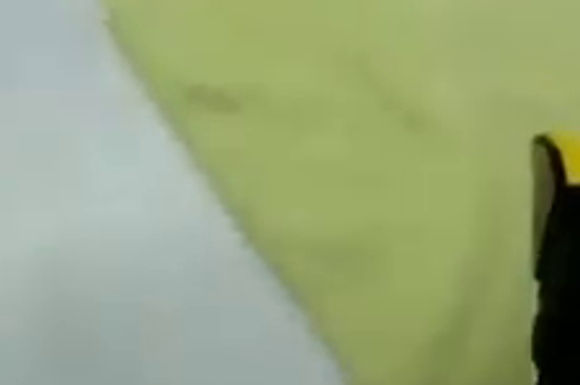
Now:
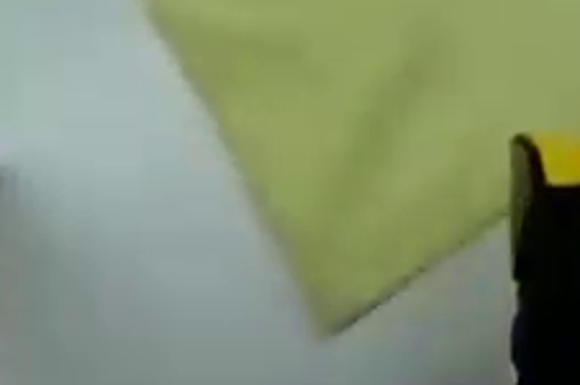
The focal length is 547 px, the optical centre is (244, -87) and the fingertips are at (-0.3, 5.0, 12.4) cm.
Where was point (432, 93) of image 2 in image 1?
[503, 262]
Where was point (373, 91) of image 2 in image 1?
[450, 275]
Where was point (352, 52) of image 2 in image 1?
[430, 242]
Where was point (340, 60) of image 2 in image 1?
[417, 252]
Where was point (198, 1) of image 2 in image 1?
[282, 213]
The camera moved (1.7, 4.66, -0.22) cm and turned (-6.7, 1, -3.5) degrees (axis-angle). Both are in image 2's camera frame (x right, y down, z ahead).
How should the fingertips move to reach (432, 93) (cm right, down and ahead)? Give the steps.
Match in image 1: (503, 262)
Lens distortion: too large to triangulate
Estimated depth: about 14.3 cm
Right of the camera: about 5.4 cm
Down from the camera: about 5.1 cm
From the fingertips = (right, down, depth) - fingertips = (5.4, 5.1, 14.3) - (-0.3, 5.0, 12.4) = (5.7, 0.1, 1.9) cm
Would the fingertips close on that exact spot? no
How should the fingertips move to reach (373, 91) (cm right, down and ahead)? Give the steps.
Match in image 1: (450, 275)
Lens distortion: too large to triangulate
Estimated depth: about 14.3 cm
Right of the camera: about 3.6 cm
Down from the camera: about 4.9 cm
From the fingertips = (right, down, depth) - fingertips = (3.6, 4.9, 14.3) - (-0.3, 5.0, 12.4) = (3.9, -0.1, 1.9) cm
Would the fingertips close on that exact spot? no
